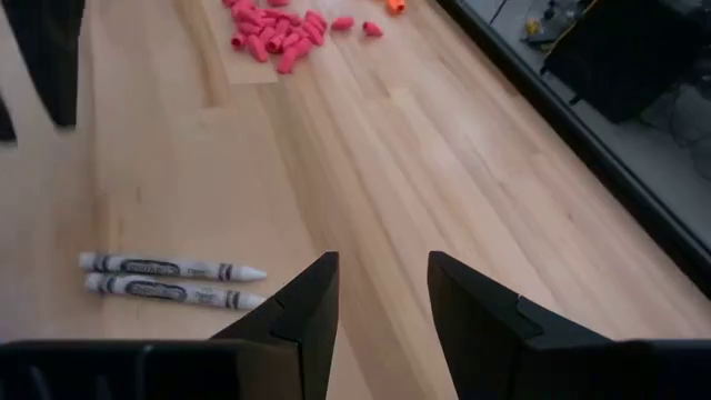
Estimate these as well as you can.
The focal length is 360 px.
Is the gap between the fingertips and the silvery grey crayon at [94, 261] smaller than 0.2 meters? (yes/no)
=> yes
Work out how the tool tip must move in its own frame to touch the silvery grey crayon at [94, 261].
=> left: 0.143 meters, then down: 0.037 meters, then forward: 0.063 meters
